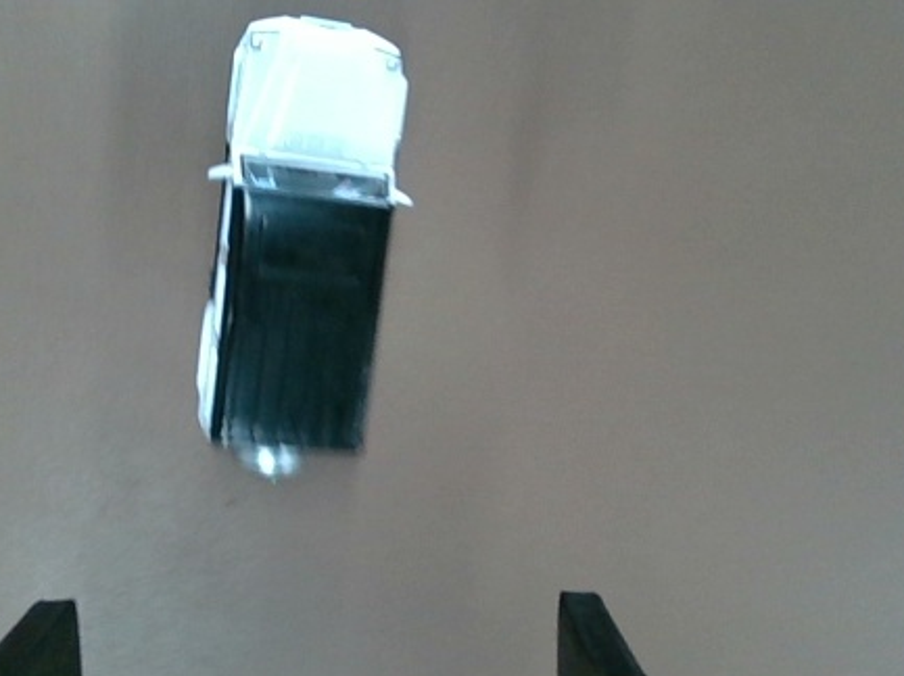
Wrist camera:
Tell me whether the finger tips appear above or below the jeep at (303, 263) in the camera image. The finger tips appear below the jeep at (303, 263) in the camera image.
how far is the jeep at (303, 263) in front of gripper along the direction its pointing That'd be 5.1 centimetres.
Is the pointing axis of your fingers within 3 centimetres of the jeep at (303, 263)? nope
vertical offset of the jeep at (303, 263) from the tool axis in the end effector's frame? Shift 6.9 centimetres up.
